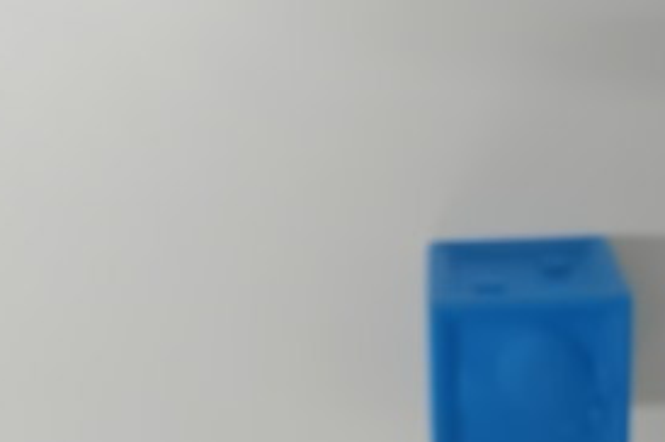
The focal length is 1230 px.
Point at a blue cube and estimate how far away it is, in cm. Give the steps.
Location: (530, 314)
Opposite edges: (430, 360), (629, 355)
Size in pixels = sqrt((629 - 430)^2 + (360 - 355)^2) = 199 px
Physical size: about 5.3 cm
Depth = focal length * physical size / size in pixels = 1230 * 5.3 / 199 = 32.8 cm
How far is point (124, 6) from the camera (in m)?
0.351
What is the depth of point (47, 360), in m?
0.385
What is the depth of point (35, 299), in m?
0.379
